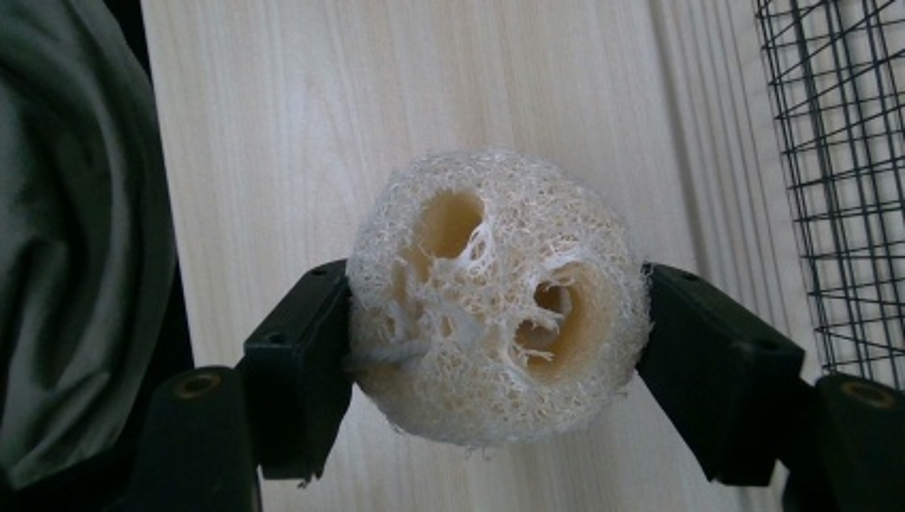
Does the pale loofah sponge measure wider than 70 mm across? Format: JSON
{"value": false}
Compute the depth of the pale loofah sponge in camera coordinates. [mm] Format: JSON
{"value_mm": 83}
